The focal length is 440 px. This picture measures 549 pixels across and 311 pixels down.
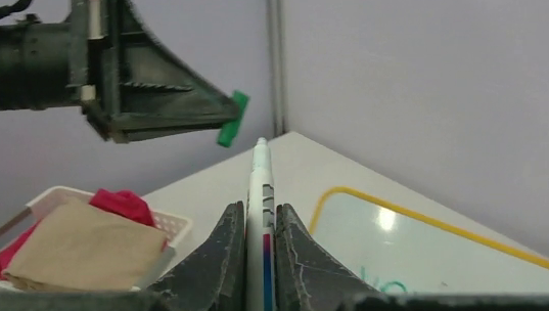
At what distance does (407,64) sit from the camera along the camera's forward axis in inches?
29.95

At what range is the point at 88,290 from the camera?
0.57m

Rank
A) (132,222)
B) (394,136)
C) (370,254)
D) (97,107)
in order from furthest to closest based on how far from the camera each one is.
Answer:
(394,136), (132,222), (370,254), (97,107)

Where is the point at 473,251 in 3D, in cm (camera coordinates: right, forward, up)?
(16.6, 36.7, -8.0)

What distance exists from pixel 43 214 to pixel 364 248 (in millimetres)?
573

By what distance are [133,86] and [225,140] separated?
0.228ft

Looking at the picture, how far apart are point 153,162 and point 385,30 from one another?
0.52 meters

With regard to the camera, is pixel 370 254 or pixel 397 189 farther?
pixel 397 189

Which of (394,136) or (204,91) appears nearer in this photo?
(204,91)

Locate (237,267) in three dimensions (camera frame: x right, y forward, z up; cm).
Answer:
(-0.8, 9.6, -2.5)

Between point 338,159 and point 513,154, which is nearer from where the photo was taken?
point 513,154

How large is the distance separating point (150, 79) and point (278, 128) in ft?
2.66

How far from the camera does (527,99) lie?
2.064 feet

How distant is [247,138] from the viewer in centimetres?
106.2

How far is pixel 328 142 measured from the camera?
98.9cm

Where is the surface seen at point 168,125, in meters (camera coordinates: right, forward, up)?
(-0.070, 0.290, 0.020)

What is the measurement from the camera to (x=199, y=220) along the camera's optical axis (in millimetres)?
801

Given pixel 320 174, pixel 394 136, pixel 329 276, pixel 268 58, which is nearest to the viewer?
pixel 329 276

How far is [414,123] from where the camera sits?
79.2 cm

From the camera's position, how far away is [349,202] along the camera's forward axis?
1.420 feet

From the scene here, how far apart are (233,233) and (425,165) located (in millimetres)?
750

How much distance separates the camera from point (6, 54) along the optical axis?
0.27 meters

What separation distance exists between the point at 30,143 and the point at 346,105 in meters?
0.59
